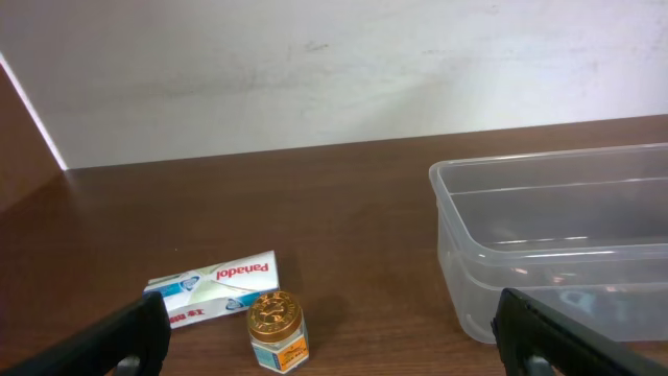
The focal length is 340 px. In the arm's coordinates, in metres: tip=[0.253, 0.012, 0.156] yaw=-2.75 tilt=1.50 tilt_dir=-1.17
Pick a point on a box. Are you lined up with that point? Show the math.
Box: at (207, 292)
Where the gripper would land if lowered vertically: below the picture
Error right in the picture ≈ -0.126 m
Error up in the picture ≈ 0.145 m
Picture right, in the arm's axes = (cos(yaw), sin(yaw)) = (cos(-2.75), sin(-2.75)) = (-0.924, -0.382)
Picture up, in the arm's axes = (-sin(yaw), cos(yaw)) = (0.382, -0.924)
Move = error right × picture right + error up × picture up = -0.126 × (-0.924, -0.382) + 0.145 × (0.382, -0.924) = (0.172, -0.086) m
Goal = tip + move = (0.253, 0.012) + (0.172, -0.086) = (0.425, -0.074) m
Length of the move = √(0.172² + (-0.086)²) = 0.192 m
Lined up (within 0.02 m)? 0.192 ≥ 0.02, so no
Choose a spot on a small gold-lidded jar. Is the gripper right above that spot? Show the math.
Small gold-lidded jar: at (277, 328)
Where the gripper would land if lowered vertically: below the picture
Error right in the picture ≈ -0.052 m
Error up in the picture ≈ 0.089 m
Picture right, in the arm's axes = (cos(yaw), sin(yaw)) = (cos(-2.75), sin(-2.75)) = (-0.924, -0.382)
Picture up, in the arm's axes = (-sin(yaw), cos(yaw)) = (0.382, -0.924)
Move = error right × picture right + error up × picture up = -0.052 × (-0.924, -0.382) + 0.089 × (0.382, -0.924) = (0.082, -0.062) m
Goal = tip + move = (0.253, 0.012) + (0.082, -0.062) = (0.335, -0.050) m
Length of the move = √(0.082² + (-0.062)²) = 0.103 m
Lined up (within 0.02 m)? 0.103 ≥ 0.02, so no
